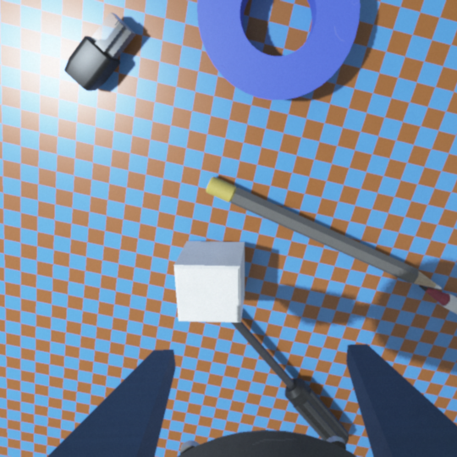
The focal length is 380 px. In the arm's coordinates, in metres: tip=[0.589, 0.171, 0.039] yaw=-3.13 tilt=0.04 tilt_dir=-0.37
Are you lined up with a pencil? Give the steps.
Pencil: at (316, 232)
Where the gripper would land: (264, 268)
Gap right in the image ≈ 0.028 m
Gap up in the image ≈ 0.027 m
Image right, in the arm's axes = (cos(yaw), sin(yaw)) = (cos(-3.13), sin(-3.13)) = (-1.000, -0.012)
Image up, in the arm's axes = (-sin(yaw), cos(yaw)) = (0.012, -1.000)
Move = gap right × image right + gap up × image up = 0.028 × (-1.000, -0.012) + 0.027 × (0.012, -1.000) = (-0.028, -0.027) m
New position = tip + move = (0.589, 0.171) + (-0.028, -0.027) = (0.561, 0.144) m
Distance to move = √((-0.028)² + (-0.027)²) = 0.039 m
Lined up (within 0.02 m)? 0.039 ≥ 0.02, so no
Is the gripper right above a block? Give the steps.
Block: at (210, 282)
Where the gripper would land: (264, 268)
Gap right in the image ≈ -0.026 m
Gap up in the image ≈ 0.009 m (measured parallel to the ground, though from here the point appears below the landing spot)
Image right, in the arm's axes = (cos(yaw), sin(yaw)) = (cos(-3.13), sin(-3.13)) = (-1.000, -0.012)
Image up, in the arm's axes = (-sin(yaw), cos(yaw)) = (0.012, -1.000)
Move = gap right × image right + gap up × image up = -0.026 × (-1.000, -0.012) + 0.009 × (0.012, -1.000) = (0.026, -0.009) m
New position = tip + move = (0.589, 0.171) + (0.026, -0.009) = (0.615, 0.162) m
Distance to move = √(0.026² + (-0.009)²) = 0.028 m
Lined up (within 0.02 m)? 0.028 ≥ 0.02, so no
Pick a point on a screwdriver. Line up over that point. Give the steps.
Screwdriver: at (300, 393)
Where the gripper would land: (264, 268)
Gap right in the image ≈ 0.022 m
Gap up in the image ≈ -0.079 m
Image right, in the arm's axes = (cos(yaw), sin(yaw)) = (cos(-3.13), sin(-3.13)) = (-1.000, -0.012)
Image up, in the arm's axes = (-sin(yaw), cos(yaw)) = (0.012, -1.000)
Move = gap right × image right + gap up × image up = 0.022 × (-1.000, -0.012) + (-0.079) × (0.012, -1.000) = (-0.023, 0.079) m
New position = tip + move = (0.589, 0.171) + (-0.023, 0.079) = (0.566, 0.250) m
Distance to move = √((-0.023)² + 0.079²) = 0.082 m
Lined up already (within 0.02 m)? 0.082 ≥ 0.02, so no
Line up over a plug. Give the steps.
Plug: at (99, 53)
Where the gripper would land: (264, 268)
Gap right in the image ≈ -0.072 m
Gap up in the image ≈ 0.115 m
Image right, in the arm's axes = (cos(yaw), sin(yaw)) = (cos(-3.13), sin(-3.13)) = (-1.000, -0.012)
Image up, in the arm's axes = (-sin(yaw), cos(yaw)) = (0.012, -1.000)
Move = gap right × image right + gap up × image up = -0.072 × (-1.000, -0.012) + 0.115 × (0.012, -1.000) = (0.073, -0.114) m
New position = tip + move = (0.589, 0.171) + (0.073, -0.114) = (0.662, 0.057) m
Distance to move = √(0.073² + (-0.114)²) = 0.135 m
Lined up already (within 0.02 m)? 0.135 ≥ 0.02, so no
